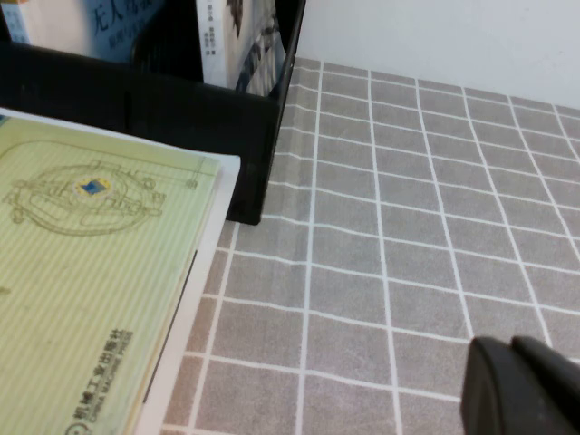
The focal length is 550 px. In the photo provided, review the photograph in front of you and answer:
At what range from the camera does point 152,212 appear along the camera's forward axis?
0.836 ft

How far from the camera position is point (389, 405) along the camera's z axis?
0.279 m

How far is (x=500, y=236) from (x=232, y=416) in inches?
9.60

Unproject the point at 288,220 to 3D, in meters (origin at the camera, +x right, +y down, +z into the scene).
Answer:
(0.000, -0.006, 0.372)

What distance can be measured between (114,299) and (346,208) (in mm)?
215

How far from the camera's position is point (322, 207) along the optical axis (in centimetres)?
39.0

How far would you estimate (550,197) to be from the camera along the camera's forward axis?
456mm

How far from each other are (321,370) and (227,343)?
0.167ft

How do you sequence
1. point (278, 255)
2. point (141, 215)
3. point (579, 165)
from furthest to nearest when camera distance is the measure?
point (579, 165) > point (278, 255) > point (141, 215)

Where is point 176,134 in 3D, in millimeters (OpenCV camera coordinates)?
(-66, -56, 322)

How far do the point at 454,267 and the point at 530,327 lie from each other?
0.058 m

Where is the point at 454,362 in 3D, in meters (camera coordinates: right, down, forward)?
(0.092, 0.074, 0.307)

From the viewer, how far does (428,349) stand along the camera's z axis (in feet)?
1.019

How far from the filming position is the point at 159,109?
1.024ft

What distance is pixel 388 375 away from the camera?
0.958 ft

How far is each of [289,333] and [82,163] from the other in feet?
0.454

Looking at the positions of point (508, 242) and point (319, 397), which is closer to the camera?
point (319, 397)

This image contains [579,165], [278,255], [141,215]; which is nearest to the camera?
[141,215]

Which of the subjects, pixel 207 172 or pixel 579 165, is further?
pixel 579 165

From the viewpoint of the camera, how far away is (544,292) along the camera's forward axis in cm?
36.5

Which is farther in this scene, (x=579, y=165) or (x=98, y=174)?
(x=579, y=165)

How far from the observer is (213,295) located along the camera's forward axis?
311mm

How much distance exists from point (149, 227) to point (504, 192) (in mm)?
312
